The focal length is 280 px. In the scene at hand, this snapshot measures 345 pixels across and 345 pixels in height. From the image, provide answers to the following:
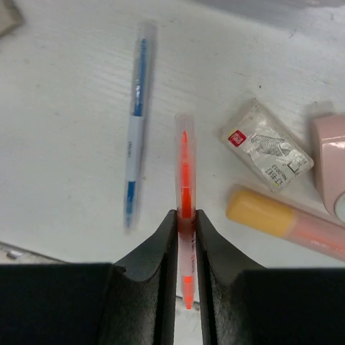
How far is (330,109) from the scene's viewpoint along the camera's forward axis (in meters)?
0.16

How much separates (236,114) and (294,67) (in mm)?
42

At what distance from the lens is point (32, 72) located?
18.8cm

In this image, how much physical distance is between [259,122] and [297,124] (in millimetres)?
29

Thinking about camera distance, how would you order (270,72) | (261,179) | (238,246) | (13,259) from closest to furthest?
(270,72), (261,179), (238,246), (13,259)

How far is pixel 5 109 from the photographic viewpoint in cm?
20.5

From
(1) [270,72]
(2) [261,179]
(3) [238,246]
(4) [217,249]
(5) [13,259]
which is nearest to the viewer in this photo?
(4) [217,249]

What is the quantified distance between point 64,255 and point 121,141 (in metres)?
0.13

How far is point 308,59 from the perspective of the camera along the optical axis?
0.15m

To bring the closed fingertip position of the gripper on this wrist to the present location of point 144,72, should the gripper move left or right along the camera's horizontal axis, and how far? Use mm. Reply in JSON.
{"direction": "left", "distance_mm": 25}

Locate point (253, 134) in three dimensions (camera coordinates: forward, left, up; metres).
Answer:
(0.162, -0.047, 0.022)

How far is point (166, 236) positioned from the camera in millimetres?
102

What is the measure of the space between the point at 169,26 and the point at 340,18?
91 mm

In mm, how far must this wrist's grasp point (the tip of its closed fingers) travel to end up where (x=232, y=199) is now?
51

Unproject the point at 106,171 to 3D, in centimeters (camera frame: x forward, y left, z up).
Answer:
(21.2, 4.8, 0.1)

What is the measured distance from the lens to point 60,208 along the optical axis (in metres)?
0.24

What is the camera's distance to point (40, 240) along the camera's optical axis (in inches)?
10.22

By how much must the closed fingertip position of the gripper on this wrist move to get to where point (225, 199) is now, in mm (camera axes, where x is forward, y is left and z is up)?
(54, -31, 1)

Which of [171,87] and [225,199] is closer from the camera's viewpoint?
[171,87]

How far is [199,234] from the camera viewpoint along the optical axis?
109mm

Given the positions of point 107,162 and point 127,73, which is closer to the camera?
point 127,73

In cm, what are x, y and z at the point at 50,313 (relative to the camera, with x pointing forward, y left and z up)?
(3.1, 1.3, -1.5)

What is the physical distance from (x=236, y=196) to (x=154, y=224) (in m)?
0.07

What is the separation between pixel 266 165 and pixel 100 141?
0.11m

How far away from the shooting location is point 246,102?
170mm

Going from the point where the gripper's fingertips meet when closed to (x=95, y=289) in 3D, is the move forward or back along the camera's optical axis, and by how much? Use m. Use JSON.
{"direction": "back", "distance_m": 0.116}
